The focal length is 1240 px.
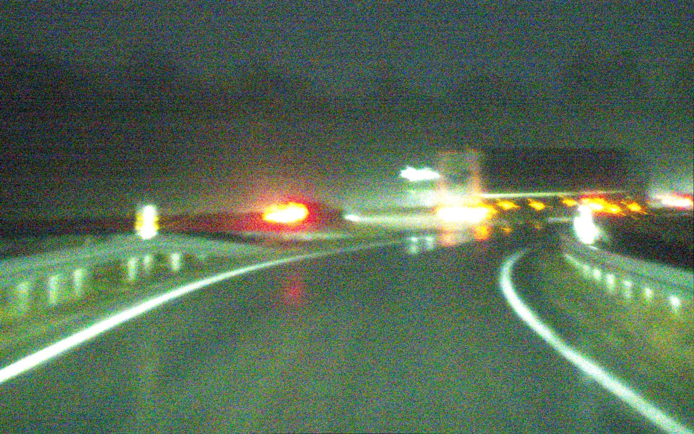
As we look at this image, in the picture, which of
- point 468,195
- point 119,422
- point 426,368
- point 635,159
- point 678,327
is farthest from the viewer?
point 635,159

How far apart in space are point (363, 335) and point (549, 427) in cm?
541

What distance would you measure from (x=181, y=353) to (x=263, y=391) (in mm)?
2392

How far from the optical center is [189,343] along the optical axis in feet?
41.3

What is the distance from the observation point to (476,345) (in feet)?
40.5

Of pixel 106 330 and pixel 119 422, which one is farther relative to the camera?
pixel 106 330

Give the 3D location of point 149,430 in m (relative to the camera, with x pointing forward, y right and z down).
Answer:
(7.88, -1.24, 1.38)

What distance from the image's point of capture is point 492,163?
62631mm

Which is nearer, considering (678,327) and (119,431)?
(119,431)

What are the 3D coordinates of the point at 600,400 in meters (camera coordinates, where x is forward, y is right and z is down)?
(9.35, 1.93, 1.41)

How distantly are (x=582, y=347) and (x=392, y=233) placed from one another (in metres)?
32.6

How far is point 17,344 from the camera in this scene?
40.0 feet

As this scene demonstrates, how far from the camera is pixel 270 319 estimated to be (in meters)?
14.3

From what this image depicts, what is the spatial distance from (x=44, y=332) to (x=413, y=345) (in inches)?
154

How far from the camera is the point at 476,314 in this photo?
15707 mm

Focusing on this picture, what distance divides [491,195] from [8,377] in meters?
53.3

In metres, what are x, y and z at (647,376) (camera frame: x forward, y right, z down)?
(10.80, 2.64, 1.42)

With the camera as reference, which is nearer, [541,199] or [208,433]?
[208,433]

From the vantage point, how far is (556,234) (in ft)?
65.7

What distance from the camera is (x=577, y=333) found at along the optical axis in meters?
13.7

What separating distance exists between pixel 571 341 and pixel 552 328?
1.39 meters

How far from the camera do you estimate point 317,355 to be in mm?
11719

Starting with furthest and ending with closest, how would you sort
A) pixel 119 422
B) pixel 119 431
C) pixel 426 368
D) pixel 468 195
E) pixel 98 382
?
pixel 468 195
pixel 426 368
pixel 98 382
pixel 119 422
pixel 119 431
